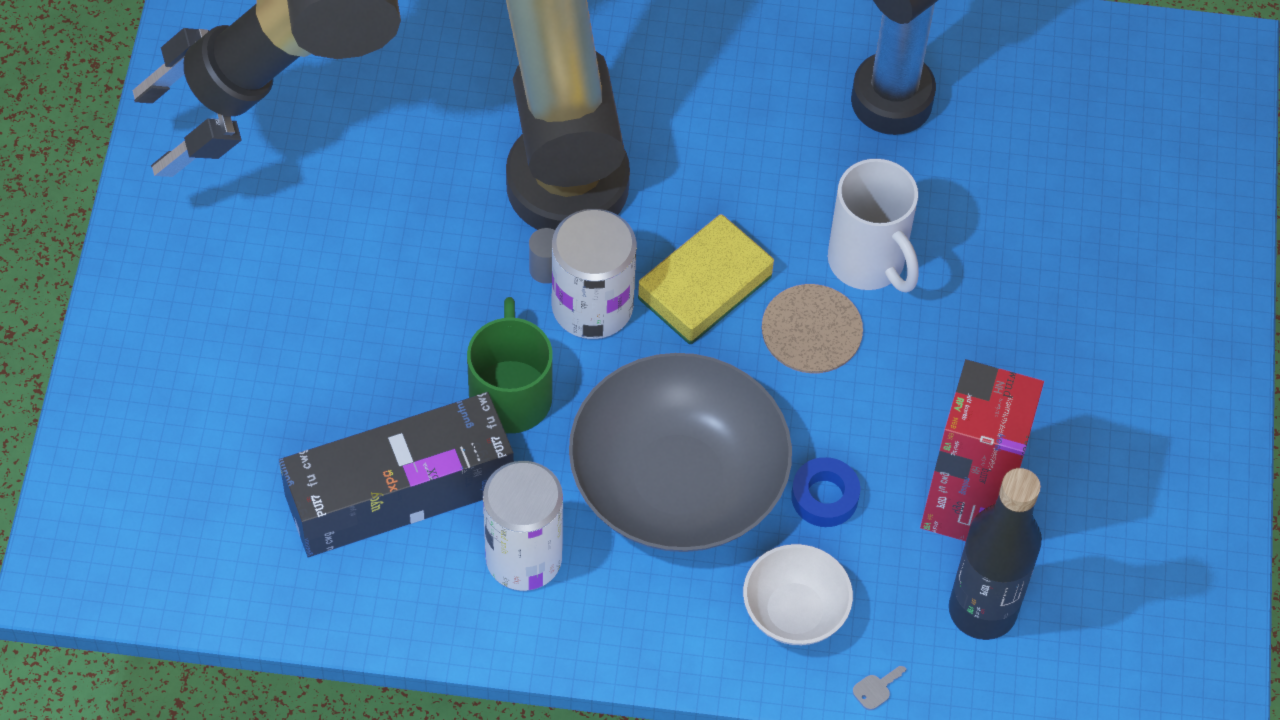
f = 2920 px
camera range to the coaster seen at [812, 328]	2.64 m
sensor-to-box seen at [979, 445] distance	2.40 m
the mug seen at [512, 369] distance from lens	2.61 m
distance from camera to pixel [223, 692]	3.40 m
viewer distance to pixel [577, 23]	2.45 m
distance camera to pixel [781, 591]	2.51 m
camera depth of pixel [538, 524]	2.41 m
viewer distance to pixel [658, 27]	2.81 m
